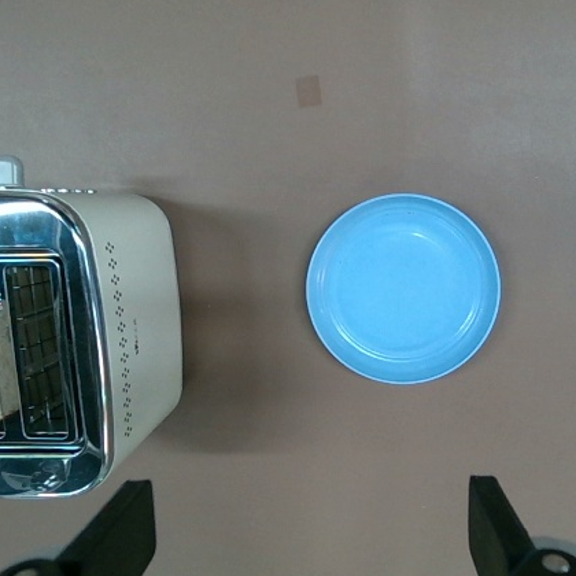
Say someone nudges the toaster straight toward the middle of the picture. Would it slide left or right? Right
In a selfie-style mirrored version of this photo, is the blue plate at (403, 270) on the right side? No
